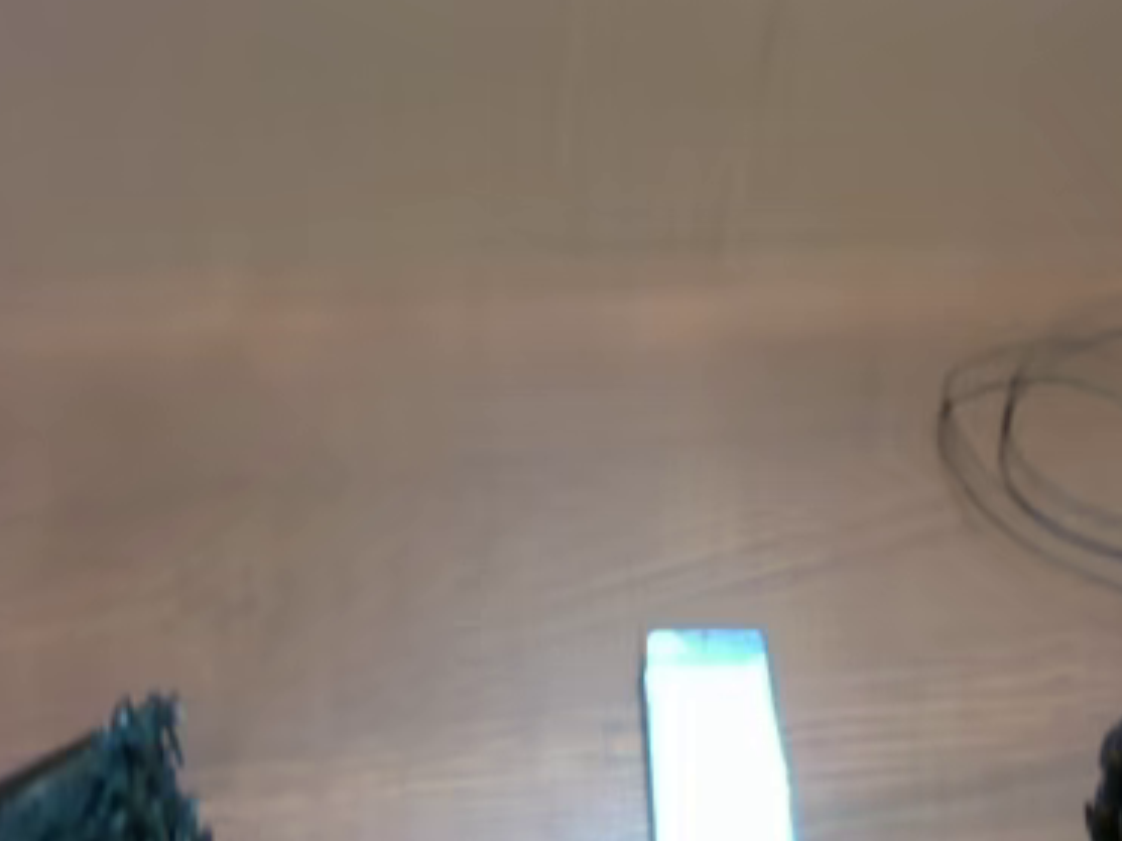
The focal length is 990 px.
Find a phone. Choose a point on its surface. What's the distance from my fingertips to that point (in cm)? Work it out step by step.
Where the fingertips would meet: at (639, 773), depth: about 9.5 cm
Phone: at (718, 766), depth: about 54.0 cm
Forward = object depth - fingertip depth = 54.0 - 9.5 = 44.5 cm
Right of the fingertips: about 3.9 cm
Down from the fingertips: about 15.4 cm
Distance = sqrt(forward^2 + right^2 + down^2) = sqrt(44.5^2 + 3.9^2 + 15.4^2) = 47.3 cm
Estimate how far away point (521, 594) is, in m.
0.591
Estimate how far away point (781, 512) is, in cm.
65.7
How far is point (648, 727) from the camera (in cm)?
55.0
